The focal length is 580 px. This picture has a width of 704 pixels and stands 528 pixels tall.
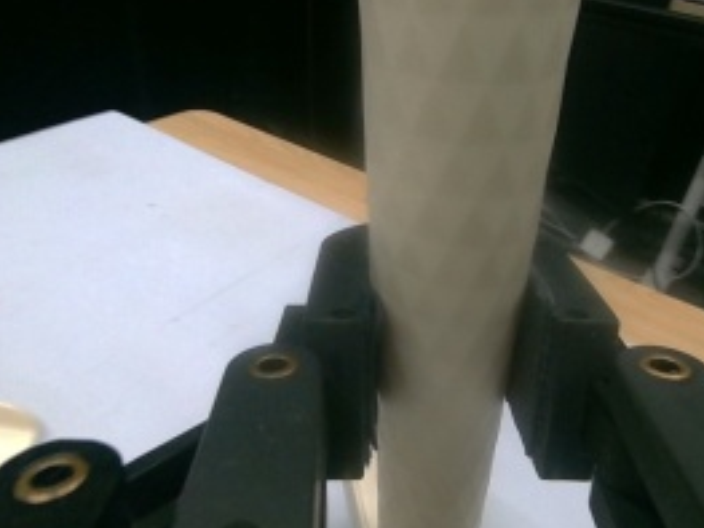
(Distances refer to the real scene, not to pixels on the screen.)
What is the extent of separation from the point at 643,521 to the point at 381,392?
0.042 m

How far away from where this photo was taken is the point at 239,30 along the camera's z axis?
1483mm

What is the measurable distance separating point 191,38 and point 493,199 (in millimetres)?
1460

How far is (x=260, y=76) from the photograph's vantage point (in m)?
1.525

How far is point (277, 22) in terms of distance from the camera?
56.80 inches

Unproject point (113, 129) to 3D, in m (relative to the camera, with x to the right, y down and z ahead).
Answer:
(-0.204, -0.115, 0.512)

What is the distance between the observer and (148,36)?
4.242ft

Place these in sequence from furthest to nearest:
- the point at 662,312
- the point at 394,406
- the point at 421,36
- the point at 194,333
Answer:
the point at 662,312 → the point at 194,333 → the point at 394,406 → the point at 421,36

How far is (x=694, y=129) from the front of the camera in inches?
54.96

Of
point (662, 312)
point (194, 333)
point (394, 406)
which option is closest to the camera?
point (394, 406)

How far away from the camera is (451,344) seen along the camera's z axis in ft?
0.268

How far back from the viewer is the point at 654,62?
1439 millimetres

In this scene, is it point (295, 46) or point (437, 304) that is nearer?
point (437, 304)

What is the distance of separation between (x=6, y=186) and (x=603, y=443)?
1.497 feet

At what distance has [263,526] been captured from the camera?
0.050 meters

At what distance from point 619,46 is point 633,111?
0.175m

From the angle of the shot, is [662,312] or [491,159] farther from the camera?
[662,312]

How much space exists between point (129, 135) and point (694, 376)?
20.16 inches

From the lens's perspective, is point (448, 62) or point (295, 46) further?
point (295, 46)

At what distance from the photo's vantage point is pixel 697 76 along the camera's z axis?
1350 millimetres

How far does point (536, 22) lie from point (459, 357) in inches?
1.79

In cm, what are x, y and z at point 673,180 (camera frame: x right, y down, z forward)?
(84.9, -21.9, 148.2)

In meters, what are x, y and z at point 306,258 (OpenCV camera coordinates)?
(-0.028, -0.003, 0.375)
